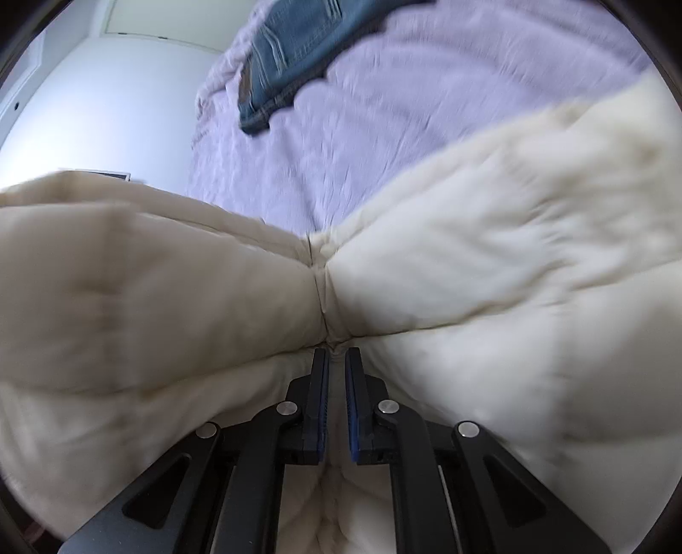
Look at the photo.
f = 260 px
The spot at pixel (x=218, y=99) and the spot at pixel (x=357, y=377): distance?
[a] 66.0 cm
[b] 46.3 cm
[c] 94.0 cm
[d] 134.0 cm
[c] 94.0 cm
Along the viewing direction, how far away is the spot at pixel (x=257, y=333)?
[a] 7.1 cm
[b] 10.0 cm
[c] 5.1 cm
[b] 10.0 cm
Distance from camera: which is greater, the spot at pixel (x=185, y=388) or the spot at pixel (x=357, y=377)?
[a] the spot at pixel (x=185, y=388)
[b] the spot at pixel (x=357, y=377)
[b] the spot at pixel (x=357, y=377)
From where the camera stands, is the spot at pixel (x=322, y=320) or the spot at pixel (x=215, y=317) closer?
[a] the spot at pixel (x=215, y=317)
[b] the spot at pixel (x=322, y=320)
[a] the spot at pixel (x=215, y=317)
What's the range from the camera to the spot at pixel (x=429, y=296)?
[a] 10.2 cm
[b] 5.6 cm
[a] 10.2 cm
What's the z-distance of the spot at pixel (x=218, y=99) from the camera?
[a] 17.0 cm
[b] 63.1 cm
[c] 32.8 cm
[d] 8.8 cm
[b] 63.1 cm
